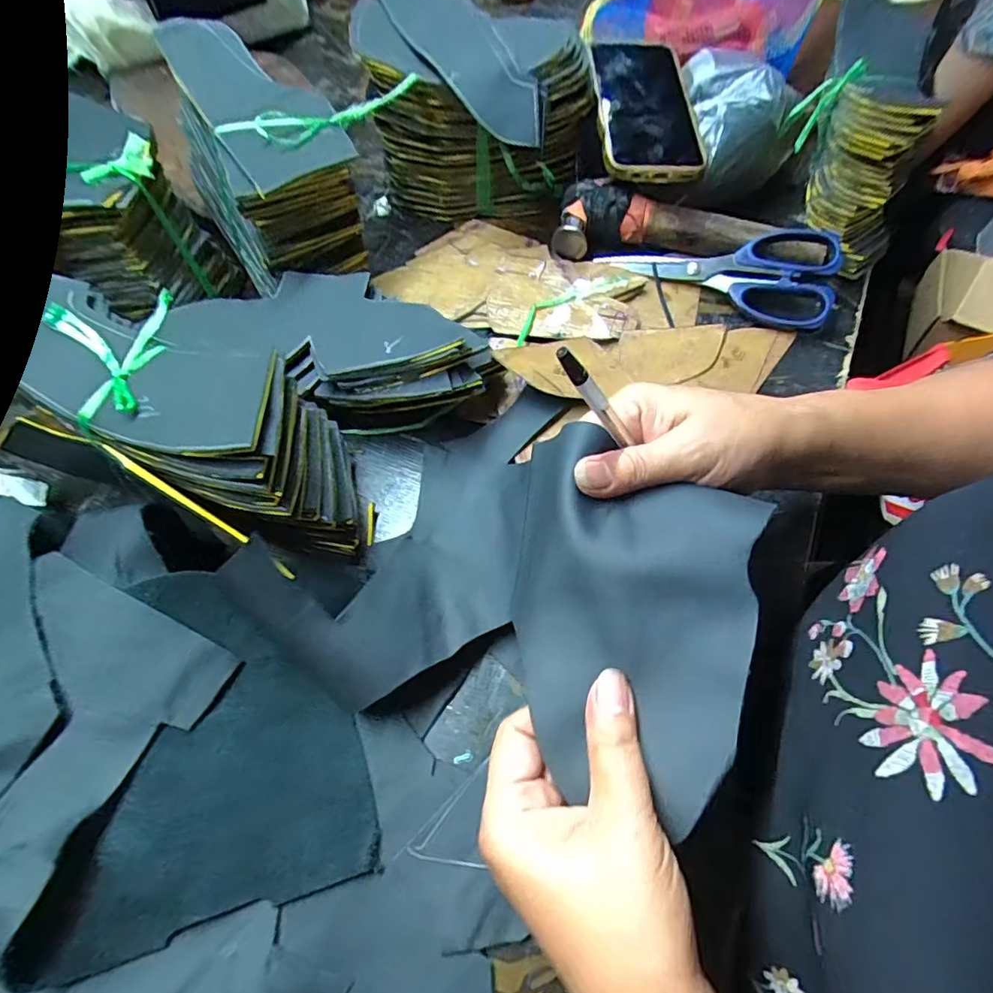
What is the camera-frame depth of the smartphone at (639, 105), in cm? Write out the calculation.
Edges: (646, 43), (647, 185)
Real span across the view ~ 12.2 cm
Span in the image = sqrt((647 - 646)**2 + (185 - 43)**2) = 142 px
Focal length ~ 520 px
Distance = focal length * real span / span in the image = 520 * 12.2 / 142 = 44.7 cm
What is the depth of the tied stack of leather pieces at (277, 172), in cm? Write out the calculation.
Edges: (189, 18), (258, 289)
Real span across the view ~ 19.8 cm
Span in the image = sqrt((258 - 189)**2 + (289 - 18)**2) = 280 px
Distance = focal length * real span / span in the image = 520 * 19.8 / 280 = 36.8 cm
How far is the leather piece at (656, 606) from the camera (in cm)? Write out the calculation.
Edges: (598, 426), (555, 784)
Real span across the view ~ 16.3 cm
Span in the image = sqrt((598 - 555)**2 + (784 - 426)**2) = 361 px
Distance = focal length * real span / span in the image = 520 * 16.3 / 361 = 23.5 cm
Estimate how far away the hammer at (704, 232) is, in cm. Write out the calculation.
Edges: (552, 246), (825, 248)
Real span across the view ~ 22.8 cm
Span in the image = sqrt((825 - 552)**2 + (248 - 246)**2) = 273 px
Distance = focal length * real span / span in the image = 520 * 22.8 / 273 = 43.4 cm
